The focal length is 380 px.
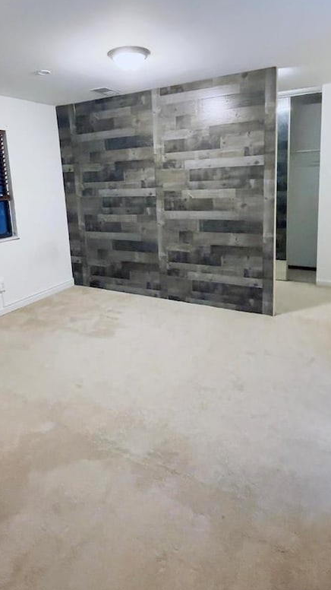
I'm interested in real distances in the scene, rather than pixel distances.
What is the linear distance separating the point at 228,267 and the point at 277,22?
230 centimetres

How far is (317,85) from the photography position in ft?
13.7

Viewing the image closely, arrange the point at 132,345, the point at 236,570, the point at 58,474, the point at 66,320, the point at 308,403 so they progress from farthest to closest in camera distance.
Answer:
the point at 66,320 → the point at 132,345 → the point at 308,403 → the point at 58,474 → the point at 236,570

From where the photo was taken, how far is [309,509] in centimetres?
185

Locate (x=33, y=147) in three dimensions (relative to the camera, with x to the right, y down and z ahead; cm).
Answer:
(-159, -177, 423)

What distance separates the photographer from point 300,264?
18.6 feet

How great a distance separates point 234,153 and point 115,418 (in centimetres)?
265

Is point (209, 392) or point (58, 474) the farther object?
point (209, 392)

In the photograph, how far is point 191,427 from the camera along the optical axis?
93.5 inches

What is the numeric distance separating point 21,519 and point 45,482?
210mm

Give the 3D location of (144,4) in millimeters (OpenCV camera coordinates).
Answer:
(-110, -1582, 1838)

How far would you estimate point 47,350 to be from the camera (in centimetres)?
335

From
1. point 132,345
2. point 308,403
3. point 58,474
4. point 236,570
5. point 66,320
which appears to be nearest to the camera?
point 236,570

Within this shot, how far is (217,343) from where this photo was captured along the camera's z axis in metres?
3.40

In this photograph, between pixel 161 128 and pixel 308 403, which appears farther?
pixel 161 128

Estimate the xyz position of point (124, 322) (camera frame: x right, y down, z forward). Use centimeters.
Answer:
(-42, 26, 389)

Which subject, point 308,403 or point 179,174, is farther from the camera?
point 179,174

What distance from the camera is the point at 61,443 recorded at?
226 cm

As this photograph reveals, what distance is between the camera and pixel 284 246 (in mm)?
5747

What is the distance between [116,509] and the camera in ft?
6.09

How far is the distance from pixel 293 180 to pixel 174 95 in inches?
96.5

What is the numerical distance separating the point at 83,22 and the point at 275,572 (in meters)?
2.81

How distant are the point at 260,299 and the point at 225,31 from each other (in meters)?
2.51
